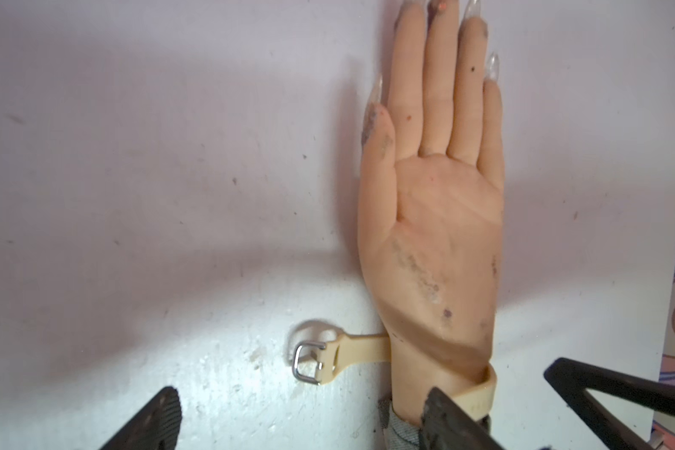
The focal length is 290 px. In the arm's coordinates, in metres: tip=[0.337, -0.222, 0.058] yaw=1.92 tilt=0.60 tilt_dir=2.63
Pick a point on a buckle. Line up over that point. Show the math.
Buckle: at (308, 360)
Where the gripper would land: (253, 350)
Error right in the image ≈ 0.030 m
Error up in the image ≈ -0.011 m
Image right, in the arm's axes = (cos(yaw), sin(yaw)) = (cos(1.92), sin(1.92)) = (-0.342, 0.940)
Image up, in the arm's axes = (-sin(yaw), cos(yaw)) = (-0.940, -0.342)
Move = error right · image right + error up · image up = 0.030 · (-0.342, 0.940) + (-0.011) · (-0.940, -0.342) = (0.000, 0.032) m
New position = tip + move = (0.337, -0.222) + (0.000, 0.032) = (0.337, -0.190) m
Length of the move = √(0.000² + 0.032²) = 0.032 m
Lined up to begin with (within 0.02 m)? 0.032 ≥ 0.02, so no
